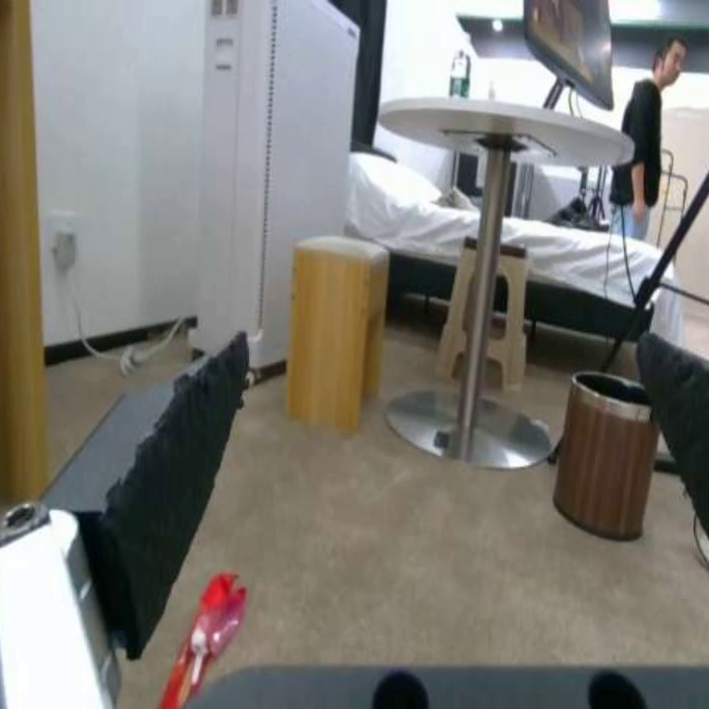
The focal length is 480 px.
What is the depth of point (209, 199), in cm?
161.6
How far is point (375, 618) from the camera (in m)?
0.813
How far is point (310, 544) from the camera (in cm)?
95.7
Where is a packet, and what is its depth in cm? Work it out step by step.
Location: (204, 631)
Edges: (187, 637), (223, 651)
Apparent size = √((223 − 187)² + (651 − 637)²) = 39 px
Actual size ≈ 5.6 cm
Depth = focal length × actual size / apparent size = 480 × 5.6 / 39 = 68.9 cm
